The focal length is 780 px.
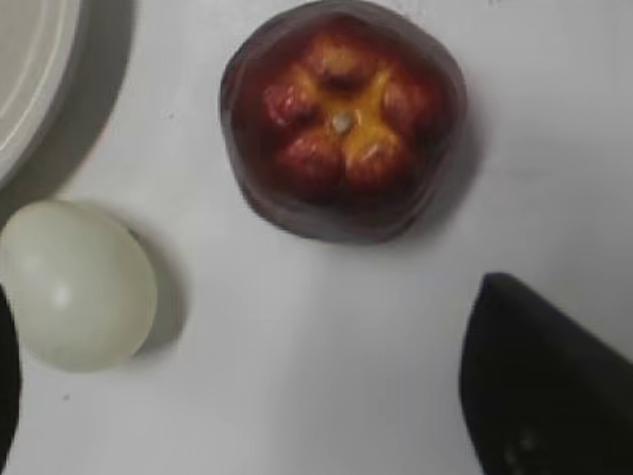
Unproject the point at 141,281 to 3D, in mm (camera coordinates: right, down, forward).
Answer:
(-55, 14, 243)

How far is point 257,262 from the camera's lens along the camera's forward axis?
0.27m

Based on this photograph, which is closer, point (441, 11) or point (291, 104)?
point (291, 104)

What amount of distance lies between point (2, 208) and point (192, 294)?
0.253ft

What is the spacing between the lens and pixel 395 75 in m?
0.19

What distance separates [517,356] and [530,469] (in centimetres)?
1.4

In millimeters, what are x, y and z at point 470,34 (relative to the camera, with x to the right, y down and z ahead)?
(49, -65, 252)

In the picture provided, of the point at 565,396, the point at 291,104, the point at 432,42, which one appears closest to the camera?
the point at 565,396

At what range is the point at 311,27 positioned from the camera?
0.19 metres

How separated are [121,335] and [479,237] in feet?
0.39

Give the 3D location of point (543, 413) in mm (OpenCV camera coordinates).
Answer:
(27, 21, 100)

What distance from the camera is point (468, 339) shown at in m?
0.12

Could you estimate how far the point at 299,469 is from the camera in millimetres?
273

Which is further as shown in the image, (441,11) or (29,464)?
(29,464)

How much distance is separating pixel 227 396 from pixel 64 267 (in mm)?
79

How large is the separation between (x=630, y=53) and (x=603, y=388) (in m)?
0.18

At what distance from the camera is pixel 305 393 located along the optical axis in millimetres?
270

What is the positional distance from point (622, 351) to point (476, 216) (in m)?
0.06

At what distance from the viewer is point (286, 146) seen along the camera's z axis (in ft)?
0.64

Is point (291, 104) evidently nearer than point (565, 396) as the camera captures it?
No

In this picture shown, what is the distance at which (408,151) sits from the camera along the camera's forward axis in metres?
0.19

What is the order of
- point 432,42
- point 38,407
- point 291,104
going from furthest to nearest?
point 38,407
point 432,42
point 291,104

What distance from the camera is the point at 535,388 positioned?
0.333 feet
